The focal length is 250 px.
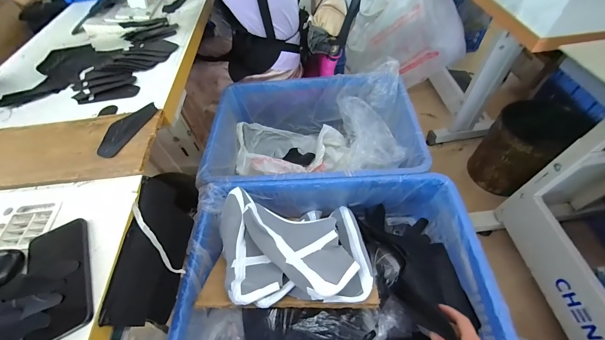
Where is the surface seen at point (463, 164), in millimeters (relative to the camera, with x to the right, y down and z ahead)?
(864, -31, 1371)

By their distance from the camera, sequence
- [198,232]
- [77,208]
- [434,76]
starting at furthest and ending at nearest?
[434,76] > [198,232] > [77,208]

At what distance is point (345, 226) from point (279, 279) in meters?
0.215

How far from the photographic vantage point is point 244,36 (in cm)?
88.2

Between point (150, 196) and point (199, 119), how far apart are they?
75.4 cm

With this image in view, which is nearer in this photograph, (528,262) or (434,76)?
(528,262)

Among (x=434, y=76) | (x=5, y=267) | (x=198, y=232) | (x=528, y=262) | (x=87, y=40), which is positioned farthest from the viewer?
(x=434, y=76)

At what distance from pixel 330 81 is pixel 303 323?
2.312 feet

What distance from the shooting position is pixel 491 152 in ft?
3.676

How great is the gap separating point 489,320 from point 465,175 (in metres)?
1.102

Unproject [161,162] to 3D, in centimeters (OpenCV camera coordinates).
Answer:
(-55.8, -2.9, 100.9)

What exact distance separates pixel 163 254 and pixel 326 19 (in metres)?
0.756

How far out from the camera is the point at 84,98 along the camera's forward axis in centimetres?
59.3

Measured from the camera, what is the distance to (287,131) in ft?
3.417

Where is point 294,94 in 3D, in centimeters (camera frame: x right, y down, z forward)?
(-2.9, -25.9, 87.1)

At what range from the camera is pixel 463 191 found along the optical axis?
4.650ft

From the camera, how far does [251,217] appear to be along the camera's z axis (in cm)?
57.9

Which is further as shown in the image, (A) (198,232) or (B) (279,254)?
(A) (198,232)

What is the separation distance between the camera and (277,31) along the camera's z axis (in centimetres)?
80.9

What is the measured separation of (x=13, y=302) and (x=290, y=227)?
433 mm

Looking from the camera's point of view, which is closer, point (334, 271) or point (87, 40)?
point (334, 271)

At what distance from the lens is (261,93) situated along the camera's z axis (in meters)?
0.894

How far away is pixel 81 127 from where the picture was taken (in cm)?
52.0
